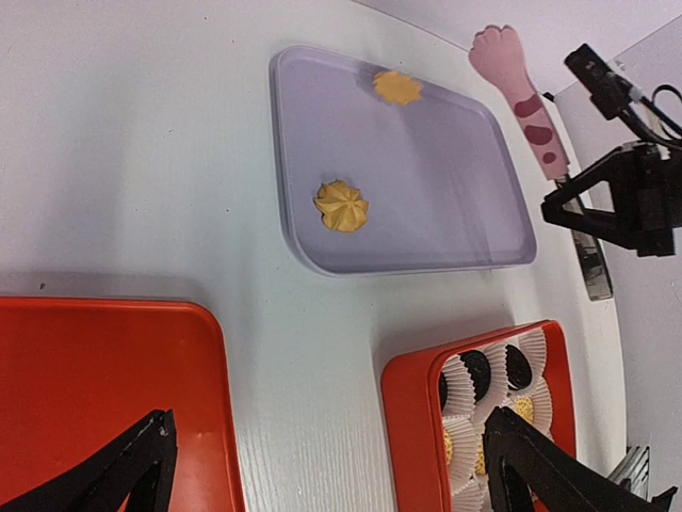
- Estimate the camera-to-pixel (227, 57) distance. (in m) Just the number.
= 0.280
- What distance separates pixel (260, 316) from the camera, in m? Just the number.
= 0.233
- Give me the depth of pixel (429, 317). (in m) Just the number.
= 0.297
